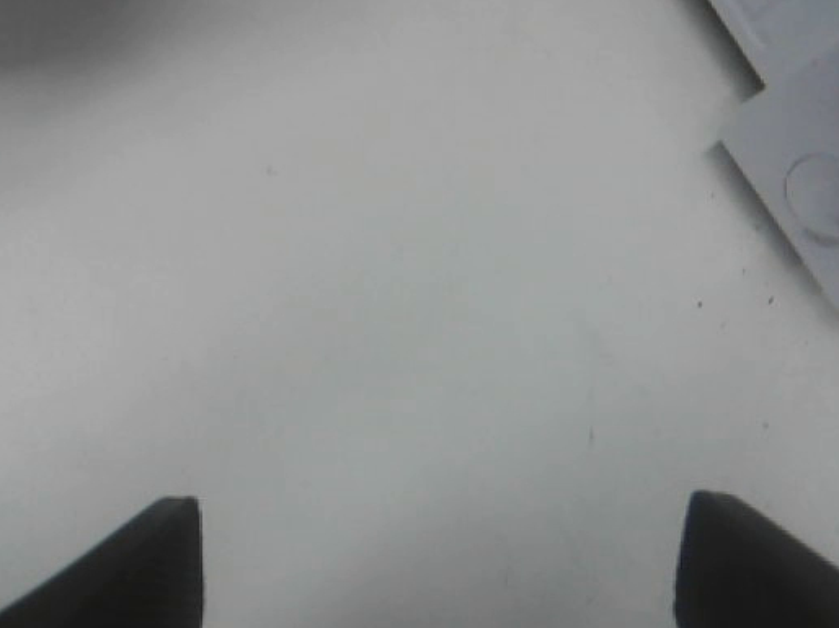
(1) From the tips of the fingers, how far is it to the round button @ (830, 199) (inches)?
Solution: 9.6
